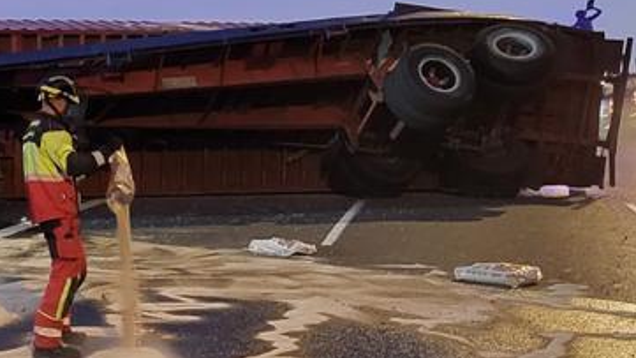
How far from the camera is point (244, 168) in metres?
18.2

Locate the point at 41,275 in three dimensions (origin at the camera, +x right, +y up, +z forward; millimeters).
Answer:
(-2411, -847, 11161)

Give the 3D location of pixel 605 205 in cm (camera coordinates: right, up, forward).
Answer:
(367, -34, 1707)

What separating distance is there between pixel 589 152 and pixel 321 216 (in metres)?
3.80

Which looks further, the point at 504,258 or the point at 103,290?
the point at 504,258

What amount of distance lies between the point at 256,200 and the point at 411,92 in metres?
3.24

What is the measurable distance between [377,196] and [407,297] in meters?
7.61

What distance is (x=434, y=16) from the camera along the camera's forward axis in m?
16.5

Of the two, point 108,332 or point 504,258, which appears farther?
point 504,258

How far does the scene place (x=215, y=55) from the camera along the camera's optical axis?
54.3 feet

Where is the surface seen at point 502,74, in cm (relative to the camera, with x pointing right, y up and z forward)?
(223, 126, 1592)

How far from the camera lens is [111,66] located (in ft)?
53.7

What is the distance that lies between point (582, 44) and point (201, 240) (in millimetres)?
6065

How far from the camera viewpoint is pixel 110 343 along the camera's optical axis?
8.16m

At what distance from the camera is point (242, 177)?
1820 cm

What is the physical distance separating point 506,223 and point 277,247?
348cm

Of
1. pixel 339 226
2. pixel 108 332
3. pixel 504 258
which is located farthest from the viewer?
pixel 339 226

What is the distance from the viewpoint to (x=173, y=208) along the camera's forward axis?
17.0 meters

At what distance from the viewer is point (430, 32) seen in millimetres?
16501

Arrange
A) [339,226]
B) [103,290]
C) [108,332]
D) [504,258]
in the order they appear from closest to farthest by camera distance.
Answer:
[108,332] → [103,290] → [504,258] → [339,226]

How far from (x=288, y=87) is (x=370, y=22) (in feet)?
5.07

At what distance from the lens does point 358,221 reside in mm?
15102

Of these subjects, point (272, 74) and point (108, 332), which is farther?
point (272, 74)
